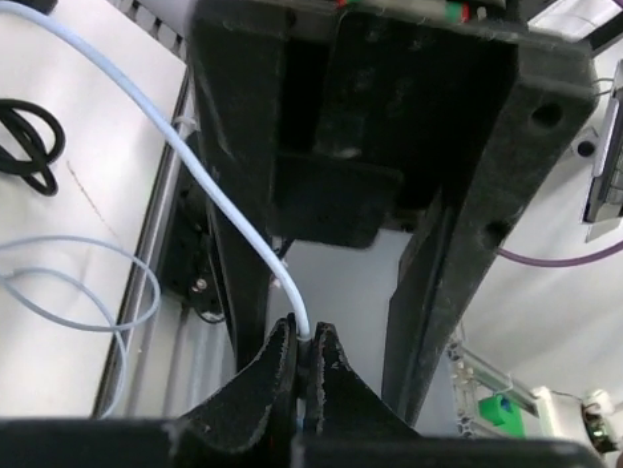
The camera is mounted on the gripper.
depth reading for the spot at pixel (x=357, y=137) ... 13.6 cm
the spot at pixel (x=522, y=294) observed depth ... 124.3 cm
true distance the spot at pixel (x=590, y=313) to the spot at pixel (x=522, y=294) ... 19.6 cm
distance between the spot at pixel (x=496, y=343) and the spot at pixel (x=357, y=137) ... 140.1 cm
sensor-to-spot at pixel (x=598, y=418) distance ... 87.9 cm
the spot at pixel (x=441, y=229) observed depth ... 13.5 cm
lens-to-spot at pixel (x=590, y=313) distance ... 126.9 cm
